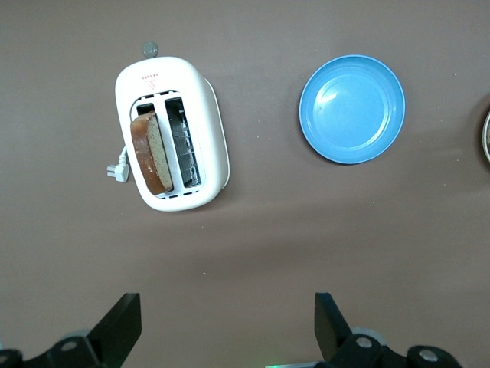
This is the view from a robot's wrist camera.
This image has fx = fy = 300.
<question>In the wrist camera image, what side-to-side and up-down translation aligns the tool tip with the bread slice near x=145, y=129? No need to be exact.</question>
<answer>left by 0.11 metres, then up by 0.11 metres</answer>
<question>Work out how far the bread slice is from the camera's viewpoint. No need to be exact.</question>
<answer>0.36 metres</answer>
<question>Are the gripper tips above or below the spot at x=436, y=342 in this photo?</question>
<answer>above</answer>
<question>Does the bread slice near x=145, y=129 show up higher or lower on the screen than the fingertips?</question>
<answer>higher</answer>
